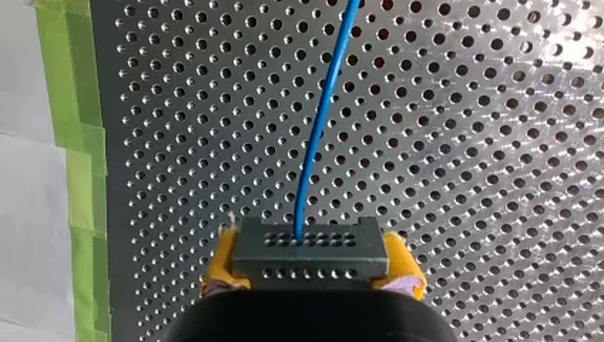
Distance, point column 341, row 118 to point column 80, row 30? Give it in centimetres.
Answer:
approximately 22.7 centimetres
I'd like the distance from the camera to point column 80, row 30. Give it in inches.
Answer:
approximately 14.0 inches
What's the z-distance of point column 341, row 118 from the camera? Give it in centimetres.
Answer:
approximately 34.3 centimetres
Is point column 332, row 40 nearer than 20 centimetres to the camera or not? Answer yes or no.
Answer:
no
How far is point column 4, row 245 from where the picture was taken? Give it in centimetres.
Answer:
approximately 46.3 centimetres
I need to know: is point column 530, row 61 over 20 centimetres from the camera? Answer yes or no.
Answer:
yes
